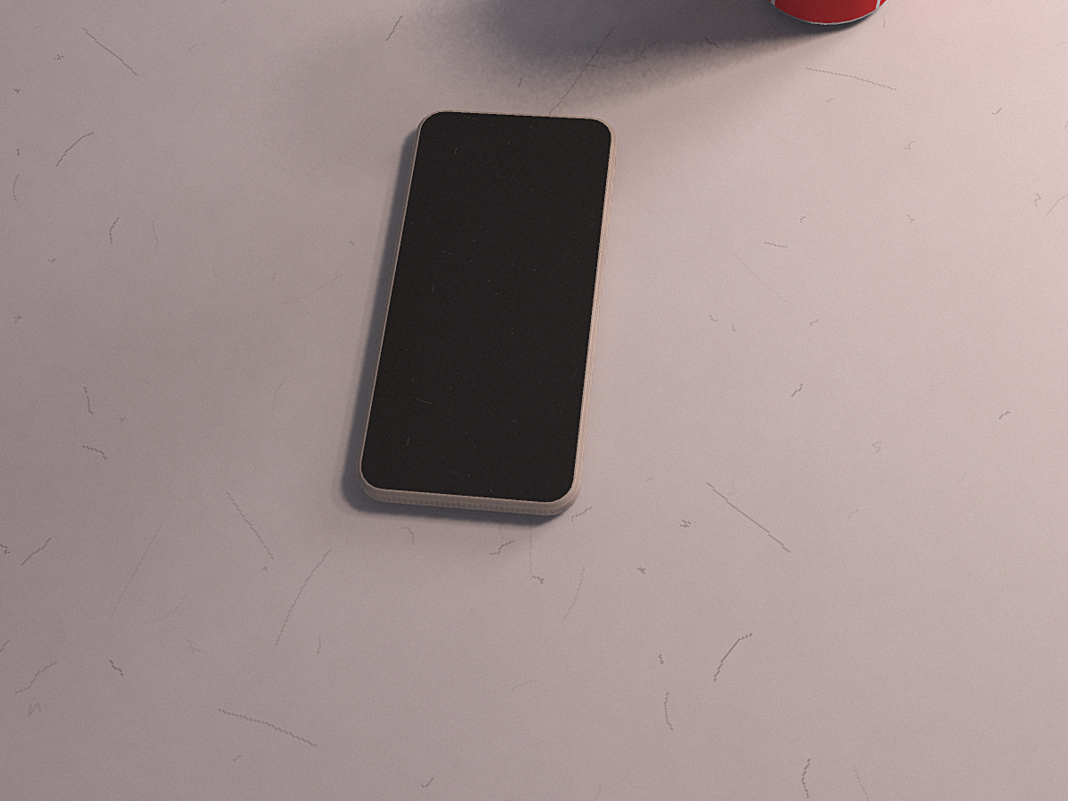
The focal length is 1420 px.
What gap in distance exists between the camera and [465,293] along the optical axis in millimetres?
472

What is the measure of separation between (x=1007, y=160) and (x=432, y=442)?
22.1cm

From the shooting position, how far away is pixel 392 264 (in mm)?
480

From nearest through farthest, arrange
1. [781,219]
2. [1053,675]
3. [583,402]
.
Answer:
1. [1053,675]
2. [583,402]
3. [781,219]

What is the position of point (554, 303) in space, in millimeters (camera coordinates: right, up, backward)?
(7, 32, -468)

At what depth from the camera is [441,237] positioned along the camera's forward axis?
0.482 metres

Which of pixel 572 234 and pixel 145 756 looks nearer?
pixel 145 756

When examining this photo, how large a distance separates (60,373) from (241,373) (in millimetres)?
62

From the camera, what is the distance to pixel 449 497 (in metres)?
0.443

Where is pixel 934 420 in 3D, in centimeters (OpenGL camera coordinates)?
(12.7, -0.6, -45.0)

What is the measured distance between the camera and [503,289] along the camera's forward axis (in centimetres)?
47.2

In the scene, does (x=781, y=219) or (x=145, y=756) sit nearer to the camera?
(x=145, y=756)

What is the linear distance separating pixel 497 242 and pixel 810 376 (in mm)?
113

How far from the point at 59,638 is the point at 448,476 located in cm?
13.1

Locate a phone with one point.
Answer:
(491,315)

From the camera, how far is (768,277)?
47.6cm

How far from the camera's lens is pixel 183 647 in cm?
43.6

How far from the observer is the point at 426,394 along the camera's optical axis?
45.8 cm
